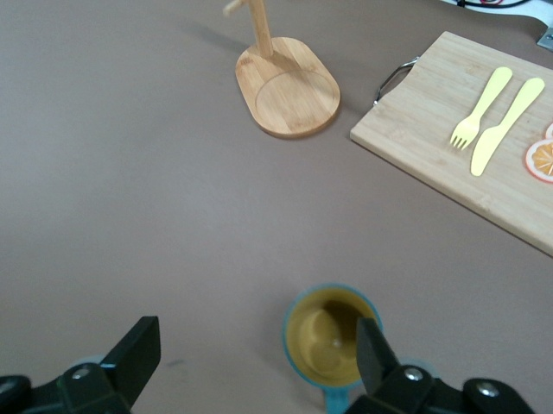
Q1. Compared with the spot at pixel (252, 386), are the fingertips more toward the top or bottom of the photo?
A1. top

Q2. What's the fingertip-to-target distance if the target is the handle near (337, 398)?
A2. 0.140 m

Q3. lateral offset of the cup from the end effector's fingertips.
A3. 0.047 m right

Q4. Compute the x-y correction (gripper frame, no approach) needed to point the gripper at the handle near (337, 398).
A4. 0.056 m right and 0.094 m down

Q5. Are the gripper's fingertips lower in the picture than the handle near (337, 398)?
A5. no

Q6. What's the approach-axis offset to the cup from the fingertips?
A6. 0.136 m

